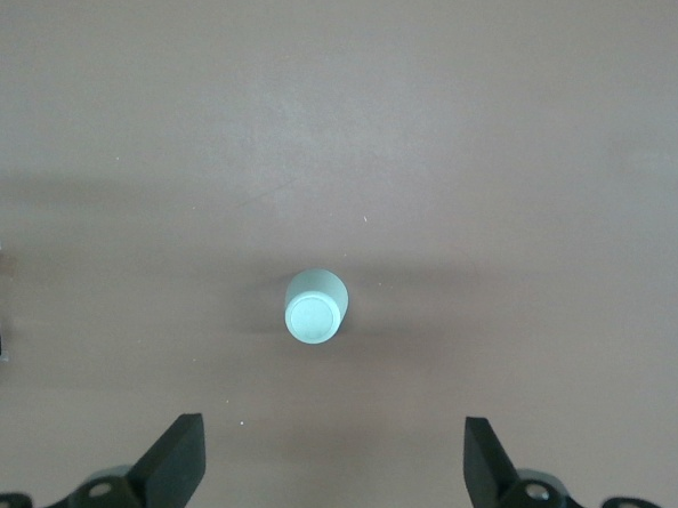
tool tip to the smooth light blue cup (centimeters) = 29
